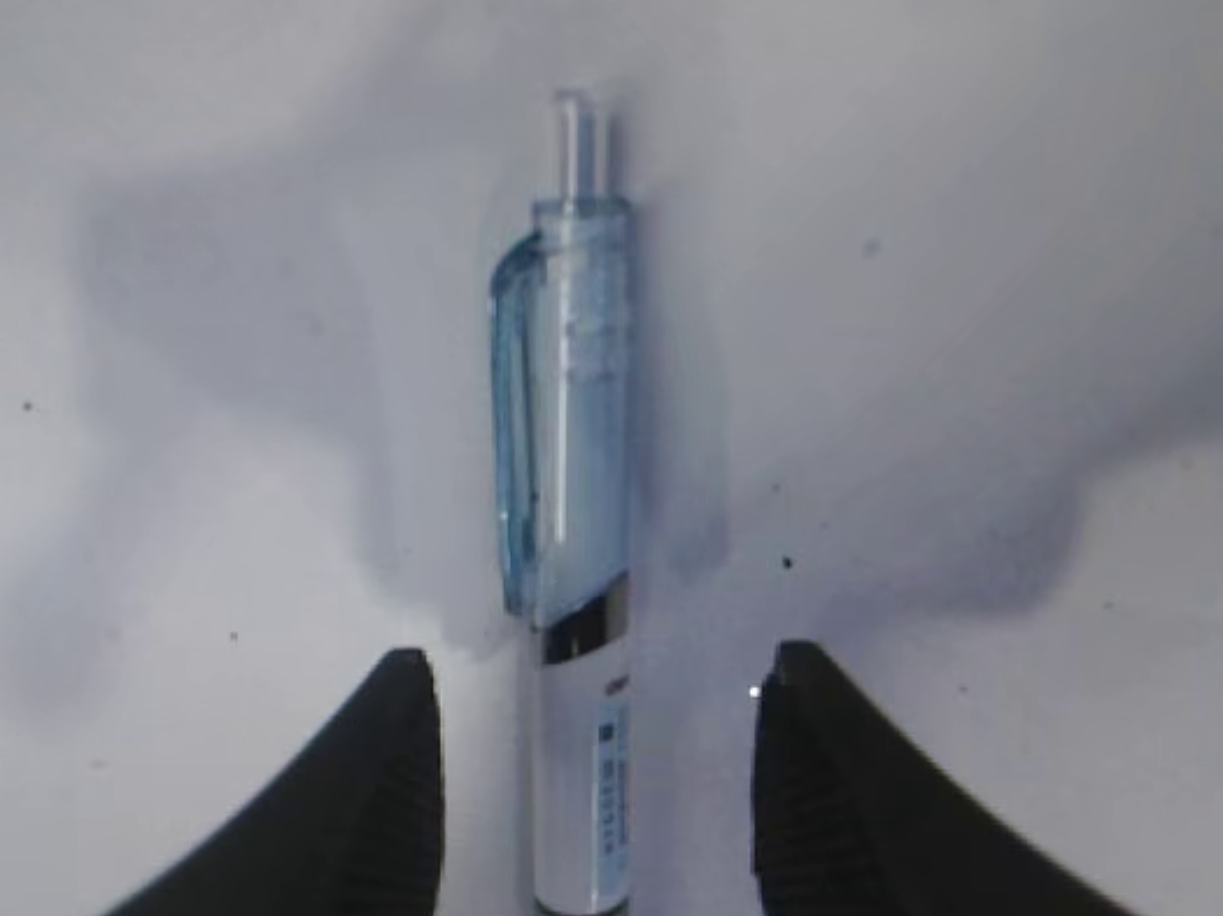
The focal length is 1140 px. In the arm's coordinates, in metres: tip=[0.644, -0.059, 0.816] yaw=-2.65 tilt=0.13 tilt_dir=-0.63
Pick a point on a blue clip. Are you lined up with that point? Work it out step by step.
Blue clip: pixel (511, 437)
Going straight down, the gripper lands at: (595, 638)
Error right in the image ≈ -0.011 m
Error up in the image ≈ 0.023 m
Image right, in the arm's axes = (cos(yaw), sin(yaw)) = (cos(-2.65), sin(-2.65)) = (-0.882, -0.472)
Image up, in the arm's axes = (-sin(yaw), cos(yaw)) = (0.472, -0.882)
Move = error right × image right + error up × image up = -0.011 × (-0.882, -0.472) + 0.023 × (0.472, -0.882) = (0.021, -0.015) m
New position = tip + move = (0.644, -0.059) + (0.021, -0.015) = (0.665, -0.074) m
Distance to move = √(0.021² + (-0.015)²) = 0.026 m
Lined up (within 0.02 m)? 0.026 ≥ 0.02, so no
